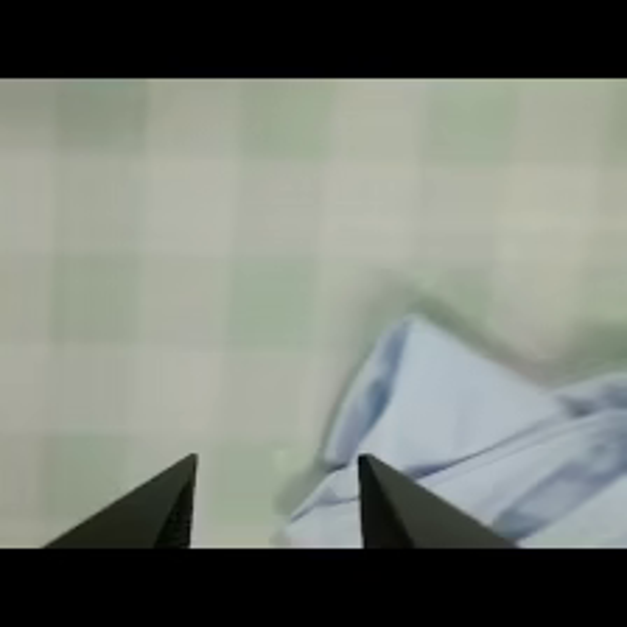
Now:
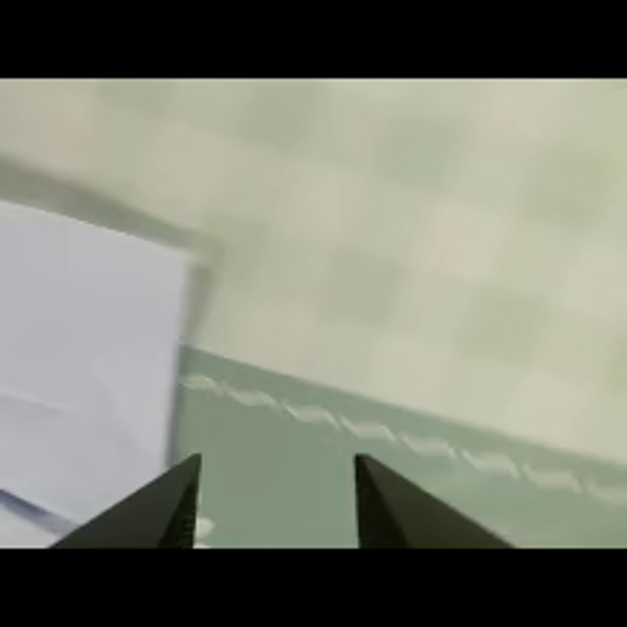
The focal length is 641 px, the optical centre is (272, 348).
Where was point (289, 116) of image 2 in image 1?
out of view
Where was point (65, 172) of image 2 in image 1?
out of view
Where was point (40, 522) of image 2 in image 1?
out of view
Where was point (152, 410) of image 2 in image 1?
out of view
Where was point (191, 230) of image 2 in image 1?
out of view
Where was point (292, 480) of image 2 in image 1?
out of view
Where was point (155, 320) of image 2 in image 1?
out of view
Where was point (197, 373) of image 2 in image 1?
out of view
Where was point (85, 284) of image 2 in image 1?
out of view
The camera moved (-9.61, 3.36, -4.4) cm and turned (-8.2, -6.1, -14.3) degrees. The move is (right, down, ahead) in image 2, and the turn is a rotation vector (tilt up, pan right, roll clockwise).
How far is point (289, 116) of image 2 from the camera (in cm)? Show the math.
Match in image 1: out of view, so can't triangulate
Depth by eye: about 34.6 cm
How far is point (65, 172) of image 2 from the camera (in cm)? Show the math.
Match in image 1: out of view, so can't triangulate
Depth by eye: about 36.3 cm
